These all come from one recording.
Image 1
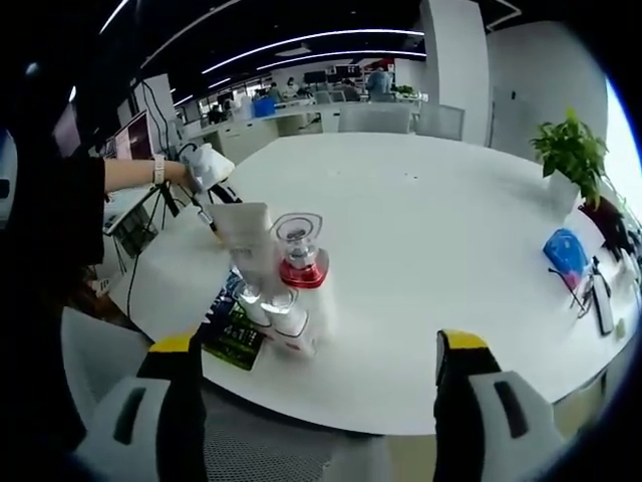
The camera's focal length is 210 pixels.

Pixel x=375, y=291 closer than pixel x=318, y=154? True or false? true
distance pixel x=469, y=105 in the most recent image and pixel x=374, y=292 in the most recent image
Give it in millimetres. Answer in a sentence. The 3D distance between pixel x=469, y=105 in the most recent image and pixel x=374, y=292 in the most recent image comes to 2718 millimeters.
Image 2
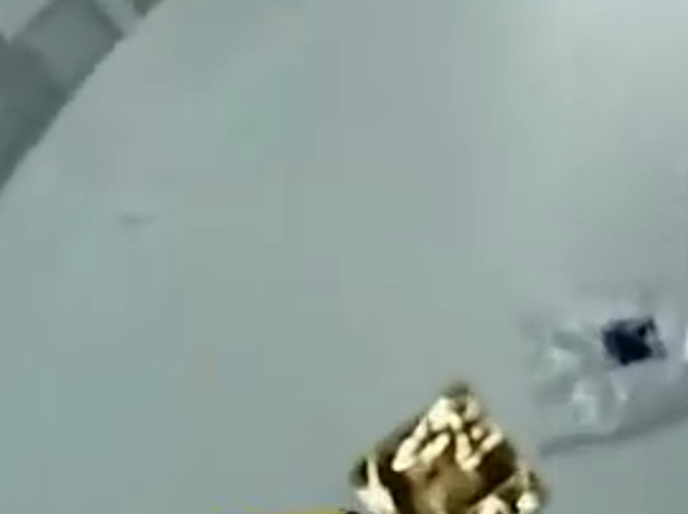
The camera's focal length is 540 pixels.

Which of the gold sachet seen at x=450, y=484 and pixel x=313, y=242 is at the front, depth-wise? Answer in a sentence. Between the gold sachet seen at x=450, y=484 and pixel x=313, y=242, the lens is nearest to the gold sachet seen at x=450, y=484.
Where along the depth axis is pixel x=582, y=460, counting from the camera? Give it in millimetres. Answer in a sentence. The z-distance from the camera to pixel x=582, y=460 is 169 millimeters.
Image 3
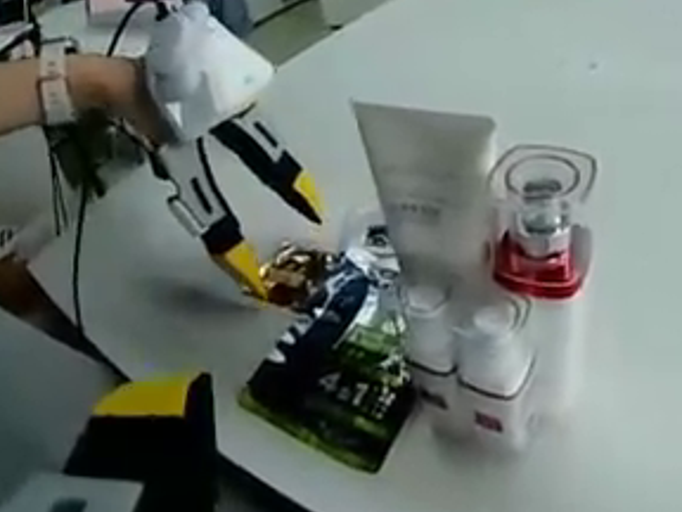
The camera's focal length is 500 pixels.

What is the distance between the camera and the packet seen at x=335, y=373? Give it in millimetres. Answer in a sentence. The depth of the packet seen at x=335, y=373 is 327 millimeters.
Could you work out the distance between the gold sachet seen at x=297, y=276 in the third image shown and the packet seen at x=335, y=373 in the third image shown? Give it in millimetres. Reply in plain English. Straight-line distance, the gold sachet seen at x=297, y=276 in the third image shown to the packet seen at x=335, y=373 in the third image shown: 106 millimeters.
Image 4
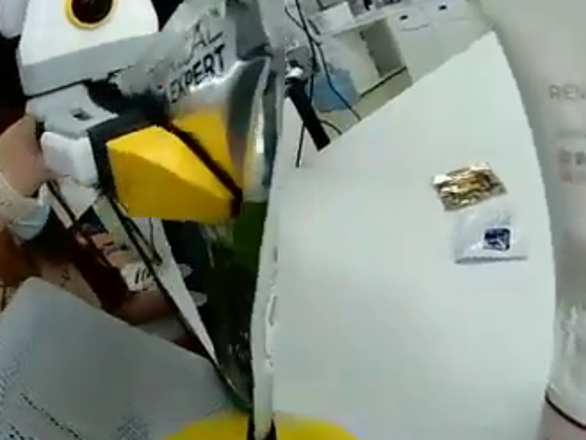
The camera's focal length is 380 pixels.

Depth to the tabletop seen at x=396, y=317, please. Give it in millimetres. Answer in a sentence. The camera sees the tabletop seen at x=396, y=317 at a depth of 252 millimeters.
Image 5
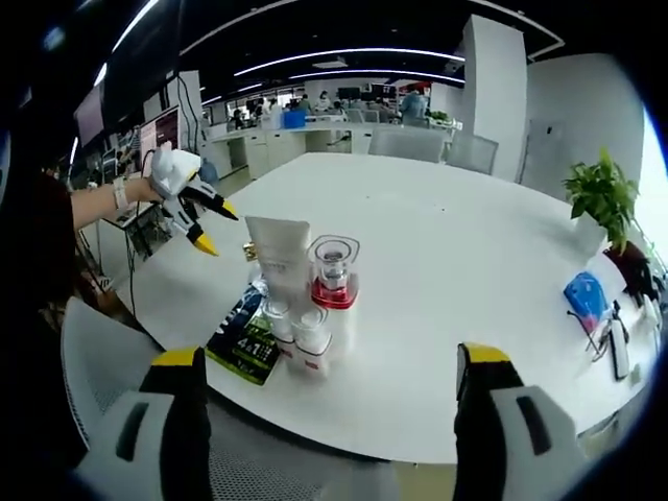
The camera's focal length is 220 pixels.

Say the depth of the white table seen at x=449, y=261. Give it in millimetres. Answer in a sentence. The distance between the lens and the white table seen at x=449, y=261 is 390 millimeters.
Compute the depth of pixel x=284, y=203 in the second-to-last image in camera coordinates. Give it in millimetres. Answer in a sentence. The distance from the camera to pixel x=284, y=203 in the second-to-last image is 513 millimeters.
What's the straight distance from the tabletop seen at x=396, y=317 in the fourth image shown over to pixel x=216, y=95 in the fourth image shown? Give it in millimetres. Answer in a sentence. The vector from the tabletop seen at x=396, y=317 in the fourth image shown to pixel x=216, y=95 in the fourth image shown has a length of 206 millimeters.
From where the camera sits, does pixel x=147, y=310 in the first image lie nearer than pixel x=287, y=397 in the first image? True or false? false
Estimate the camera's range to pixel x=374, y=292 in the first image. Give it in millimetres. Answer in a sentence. Looking through the camera, pixel x=374, y=292 in the first image is about 289 millimeters away.
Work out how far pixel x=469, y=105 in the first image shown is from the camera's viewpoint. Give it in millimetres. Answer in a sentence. The image puts pixel x=469, y=105 in the first image shown at a depth of 1617 millimeters.
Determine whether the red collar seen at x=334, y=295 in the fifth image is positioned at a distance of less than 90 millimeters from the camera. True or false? false
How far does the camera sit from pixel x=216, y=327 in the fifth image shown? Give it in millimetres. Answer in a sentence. The depth of pixel x=216, y=327 in the fifth image shown is 293 millimeters.
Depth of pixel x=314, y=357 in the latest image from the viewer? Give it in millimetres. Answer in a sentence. The distance between the lens and pixel x=314, y=357 in the latest image is 187 millimeters.
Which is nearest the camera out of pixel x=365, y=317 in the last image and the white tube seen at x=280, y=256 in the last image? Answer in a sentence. Comparing pixel x=365, y=317 in the last image with the white tube seen at x=280, y=256 in the last image, the nearer to the camera is the white tube seen at x=280, y=256 in the last image.
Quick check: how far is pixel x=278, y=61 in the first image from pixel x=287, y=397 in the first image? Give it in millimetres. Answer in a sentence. In the real scene, pixel x=278, y=61 in the first image and pixel x=287, y=397 in the first image are separated by 6342 millimeters, point to point.
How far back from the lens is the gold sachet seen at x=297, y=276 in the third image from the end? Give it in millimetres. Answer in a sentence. Measured from the camera, the gold sachet seen at x=297, y=276 in the third image from the end is 409 millimeters away.
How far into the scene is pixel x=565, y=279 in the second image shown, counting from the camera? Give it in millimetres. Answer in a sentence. Pixel x=565, y=279 in the second image shown is at a depth of 215 millimeters.
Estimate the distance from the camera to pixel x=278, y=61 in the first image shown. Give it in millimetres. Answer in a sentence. The distance from the camera to pixel x=278, y=61 in the first image shown comes out to 4032 millimeters.
